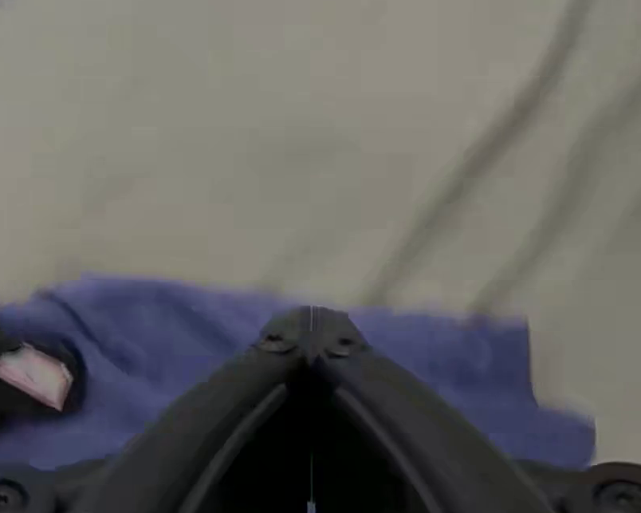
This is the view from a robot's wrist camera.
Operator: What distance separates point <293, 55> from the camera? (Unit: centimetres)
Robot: 39.3 cm
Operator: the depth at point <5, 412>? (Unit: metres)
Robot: 0.217 m
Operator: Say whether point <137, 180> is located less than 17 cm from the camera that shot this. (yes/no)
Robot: No
